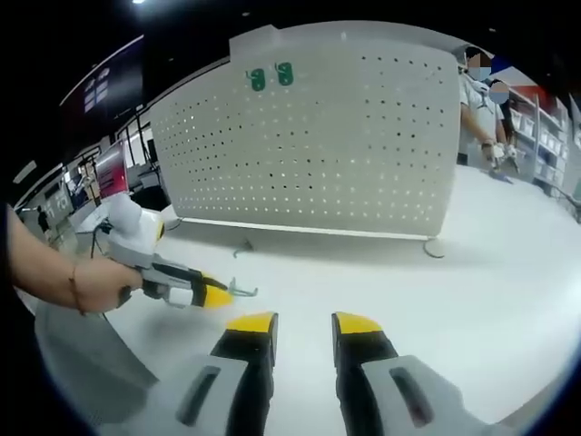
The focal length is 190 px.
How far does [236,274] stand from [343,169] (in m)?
0.262

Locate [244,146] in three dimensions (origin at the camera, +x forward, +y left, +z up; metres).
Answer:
(0.343, 0.111, 0.148)

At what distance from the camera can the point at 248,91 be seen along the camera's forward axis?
0.915ft

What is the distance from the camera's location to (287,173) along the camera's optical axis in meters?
0.350

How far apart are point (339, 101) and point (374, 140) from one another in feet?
0.277

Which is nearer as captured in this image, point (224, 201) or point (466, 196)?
point (224, 201)

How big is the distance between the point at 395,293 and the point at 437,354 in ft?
0.385

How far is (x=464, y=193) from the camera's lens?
50.9 cm

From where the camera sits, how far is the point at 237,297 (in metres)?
0.272

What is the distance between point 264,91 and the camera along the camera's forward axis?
274mm

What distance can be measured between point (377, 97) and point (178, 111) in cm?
42.7

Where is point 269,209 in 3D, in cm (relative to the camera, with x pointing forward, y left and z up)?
(40.7, 7.0, 2.8)

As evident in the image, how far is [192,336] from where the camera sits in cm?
20.6

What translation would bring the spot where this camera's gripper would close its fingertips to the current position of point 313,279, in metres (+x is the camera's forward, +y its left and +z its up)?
(0.168, -0.008, -0.035)

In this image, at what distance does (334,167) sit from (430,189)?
18.2 cm

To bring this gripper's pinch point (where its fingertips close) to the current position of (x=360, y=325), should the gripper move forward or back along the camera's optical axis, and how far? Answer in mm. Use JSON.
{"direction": "back", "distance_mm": 44}

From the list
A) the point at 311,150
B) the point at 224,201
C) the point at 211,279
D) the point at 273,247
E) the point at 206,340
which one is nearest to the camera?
the point at 206,340

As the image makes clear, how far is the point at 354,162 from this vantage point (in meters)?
0.306

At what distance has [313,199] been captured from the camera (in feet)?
1.199

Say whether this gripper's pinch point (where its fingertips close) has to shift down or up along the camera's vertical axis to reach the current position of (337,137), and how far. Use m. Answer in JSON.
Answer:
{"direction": "up", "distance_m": 0.195}

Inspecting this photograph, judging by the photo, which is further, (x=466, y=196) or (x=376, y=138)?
(x=466, y=196)

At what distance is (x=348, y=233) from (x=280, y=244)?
5.52 inches

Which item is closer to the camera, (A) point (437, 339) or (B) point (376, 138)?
(A) point (437, 339)

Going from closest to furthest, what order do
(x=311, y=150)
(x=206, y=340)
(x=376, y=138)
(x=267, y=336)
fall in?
(x=267, y=336) → (x=206, y=340) → (x=376, y=138) → (x=311, y=150)

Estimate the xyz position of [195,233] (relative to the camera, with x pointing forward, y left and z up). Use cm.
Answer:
(44.8, 27.8, -3.0)

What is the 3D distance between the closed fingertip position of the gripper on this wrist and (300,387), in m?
0.127

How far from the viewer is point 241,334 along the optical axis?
0.239 ft
